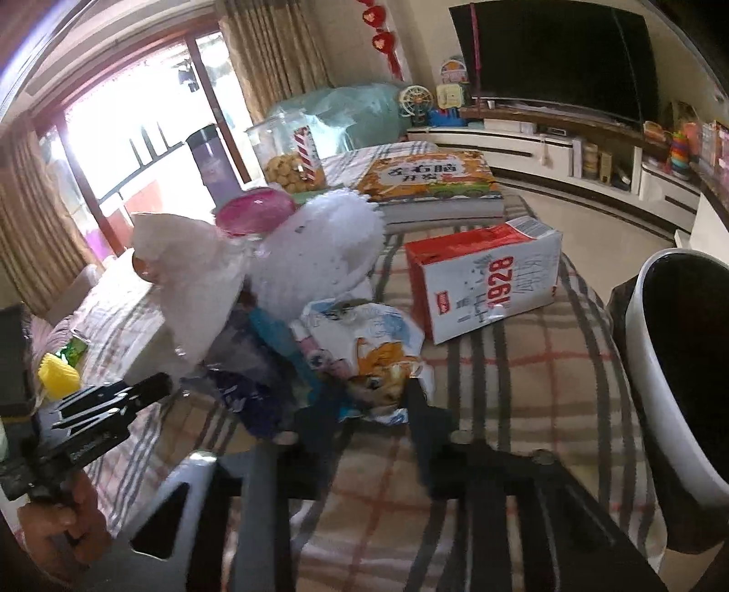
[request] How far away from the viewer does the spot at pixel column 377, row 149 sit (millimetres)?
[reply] approximately 533 millimetres
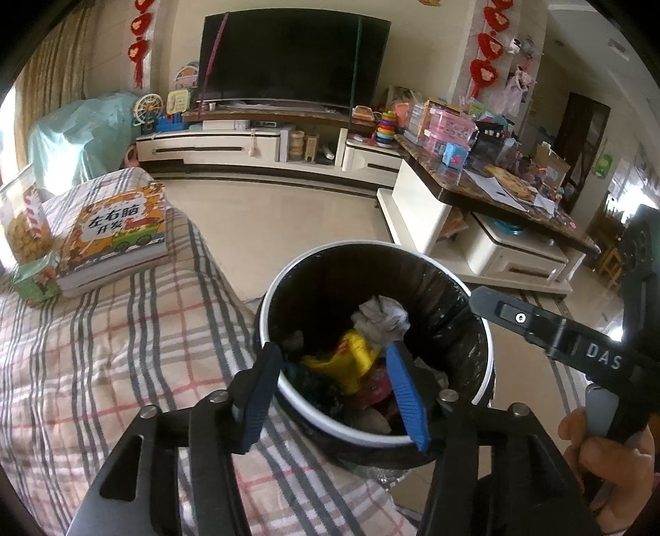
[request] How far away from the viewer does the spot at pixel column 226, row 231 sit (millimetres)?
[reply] approximately 1115 millimetres
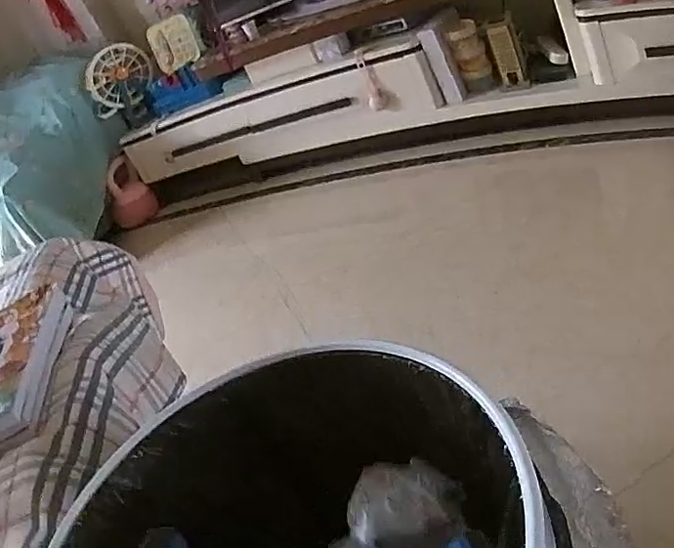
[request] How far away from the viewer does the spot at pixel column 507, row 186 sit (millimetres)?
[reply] approximately 1370 millimetres
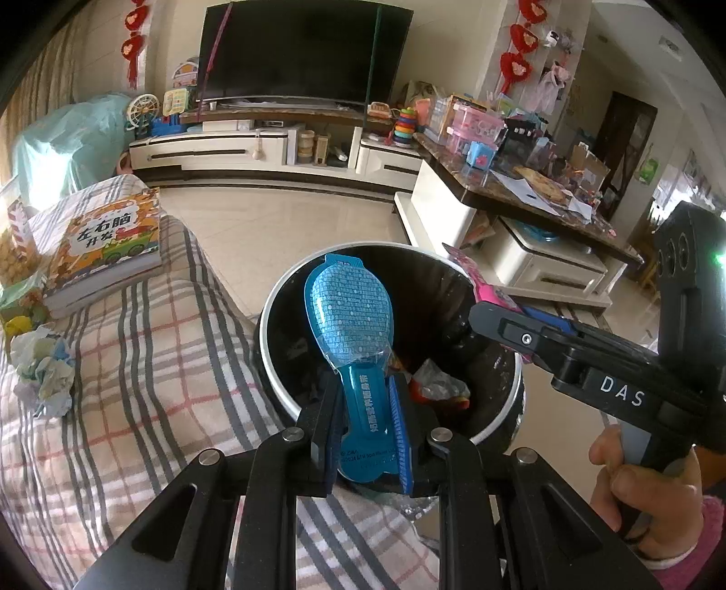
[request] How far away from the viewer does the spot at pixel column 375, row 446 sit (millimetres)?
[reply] approximately 102 millimetres
